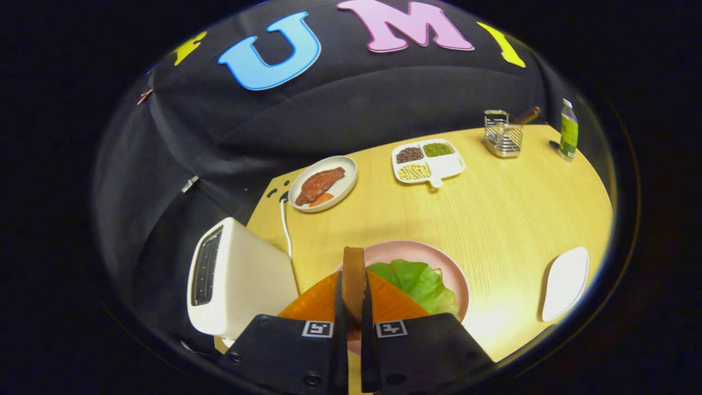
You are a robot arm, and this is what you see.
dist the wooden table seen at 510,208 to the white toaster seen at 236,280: 42.1 cm.
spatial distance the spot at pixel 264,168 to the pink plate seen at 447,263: 72.5 cm.
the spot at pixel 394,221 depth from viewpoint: 31.7 cm.
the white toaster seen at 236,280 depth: 14.9 cm.
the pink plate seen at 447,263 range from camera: 21.3 cm.
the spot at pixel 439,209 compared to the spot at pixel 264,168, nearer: The spot at pixel 439,209.
